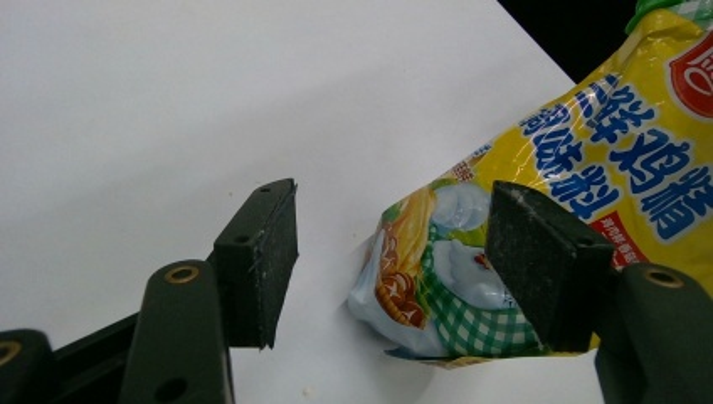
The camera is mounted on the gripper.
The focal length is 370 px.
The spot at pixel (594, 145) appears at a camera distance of 15 cm.
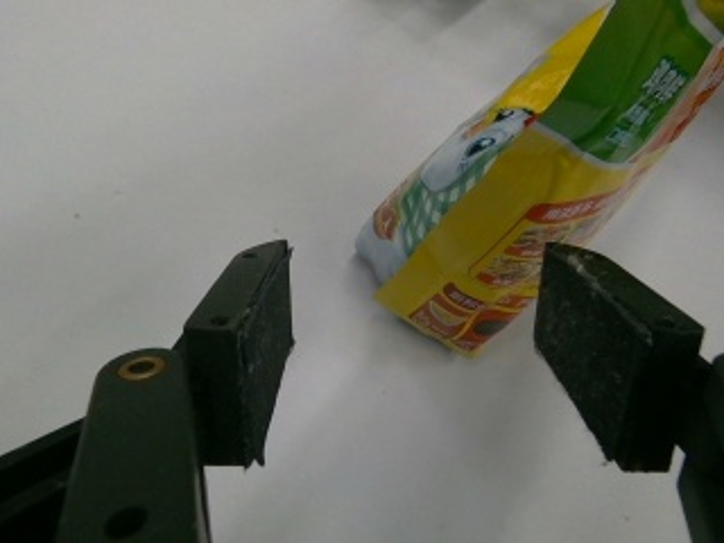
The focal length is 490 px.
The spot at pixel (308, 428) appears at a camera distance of 17 cm.
